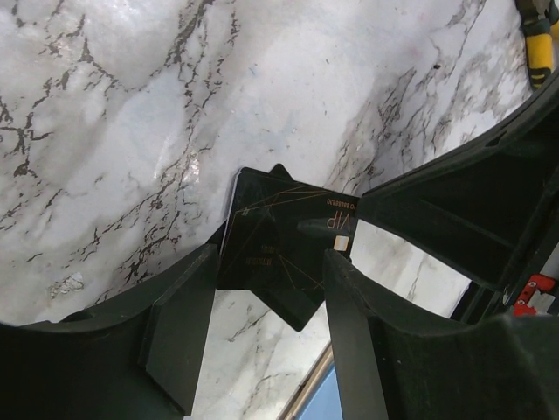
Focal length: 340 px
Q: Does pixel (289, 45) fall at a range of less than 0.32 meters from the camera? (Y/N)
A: Y
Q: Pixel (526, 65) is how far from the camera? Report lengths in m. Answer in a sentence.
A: Pixel (526, 65) sits about 0.283 meters away.
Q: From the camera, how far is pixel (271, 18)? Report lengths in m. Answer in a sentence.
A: The camera is 0.144 meters from pixel (271, 18).
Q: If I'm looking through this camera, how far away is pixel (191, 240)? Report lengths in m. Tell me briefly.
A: Looks like 0.146 meters.
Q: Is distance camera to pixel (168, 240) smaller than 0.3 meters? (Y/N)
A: Y
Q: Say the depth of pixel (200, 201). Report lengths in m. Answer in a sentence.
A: I'd estimate 0.144 meters.
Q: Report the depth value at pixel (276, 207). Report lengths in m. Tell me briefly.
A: 0.166 meters, roughly.
